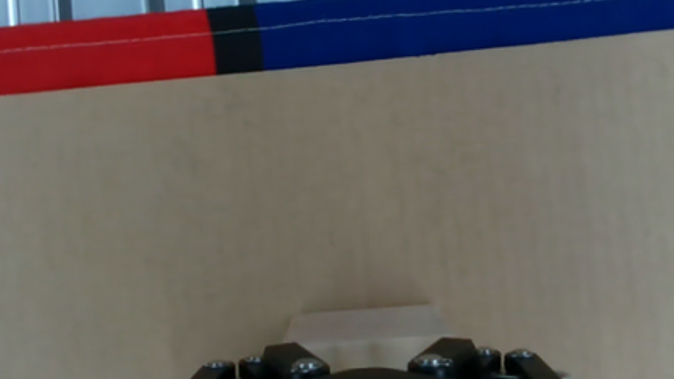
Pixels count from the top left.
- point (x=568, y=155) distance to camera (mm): 299
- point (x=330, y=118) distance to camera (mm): 303
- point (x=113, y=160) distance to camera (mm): 306
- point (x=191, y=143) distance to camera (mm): 305
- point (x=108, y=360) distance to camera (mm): 305
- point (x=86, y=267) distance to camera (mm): 306
